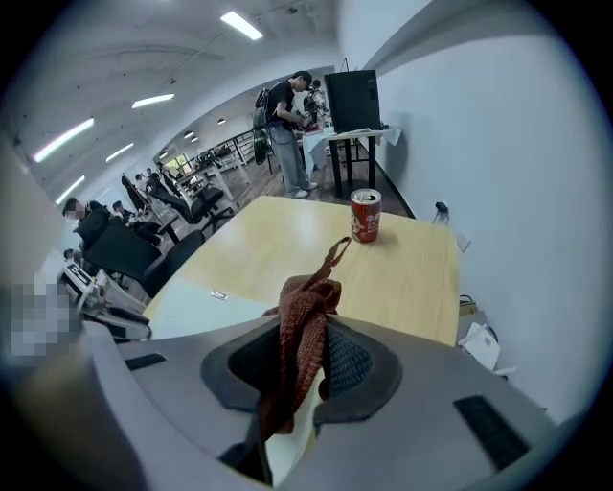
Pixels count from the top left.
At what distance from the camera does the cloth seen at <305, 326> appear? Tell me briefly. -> About 8 centimetres.
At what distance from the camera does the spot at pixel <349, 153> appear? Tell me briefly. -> About 169 centimetres.
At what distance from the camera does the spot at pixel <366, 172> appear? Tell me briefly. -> About 207 centimetres.
